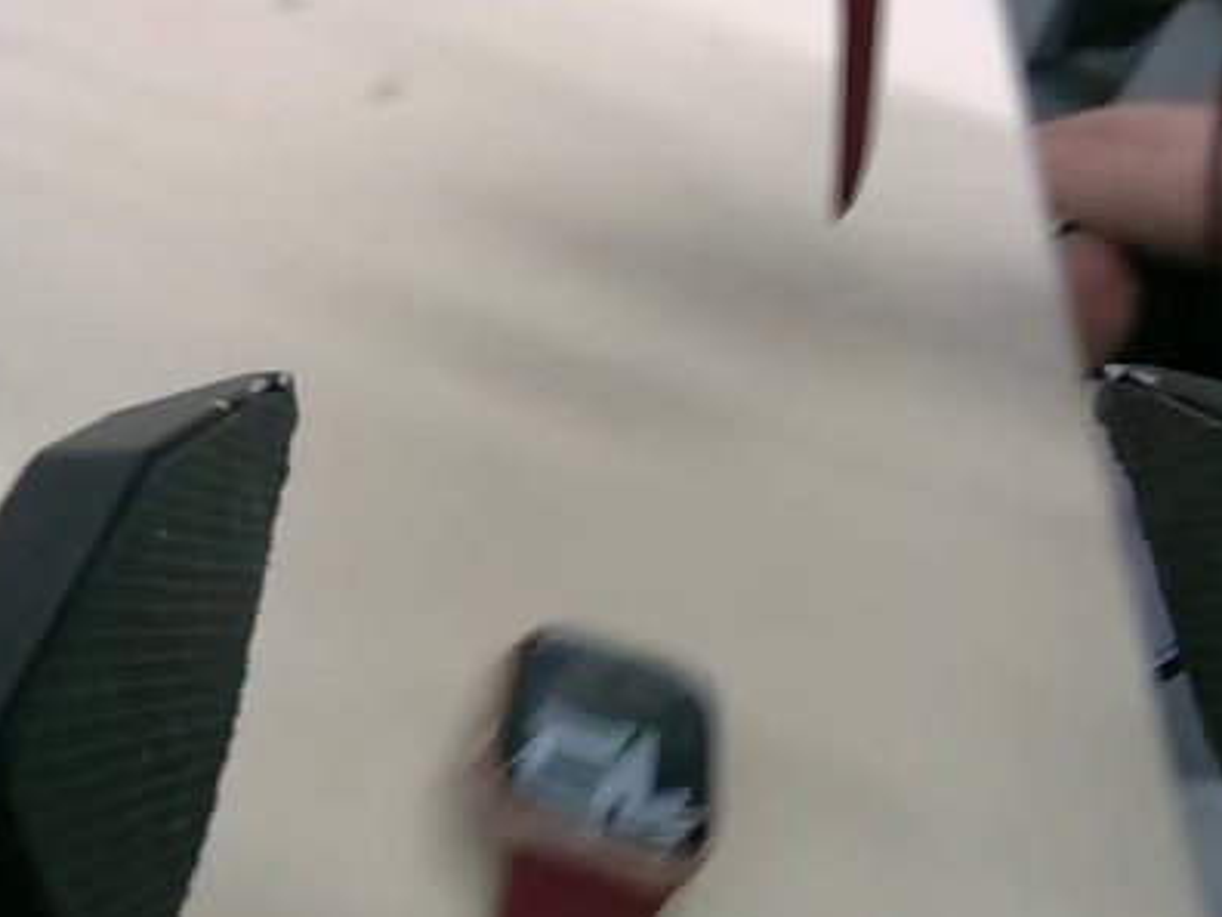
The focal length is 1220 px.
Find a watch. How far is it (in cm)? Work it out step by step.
Location: (594, 770)
Edge pixels: (488, 830), (713, 832)
Size in pixels = √((713 − 488)² + (832 − 830)²) = 225 px
Real size ≈ 3.3 cm
Distance from the camera = focal length × real size ÷ size in pixels = 1220 × 3.3 ÷ 225 = 17.9 cm
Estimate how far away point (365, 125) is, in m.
0.329
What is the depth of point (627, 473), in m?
0.244
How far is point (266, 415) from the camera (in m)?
0.097
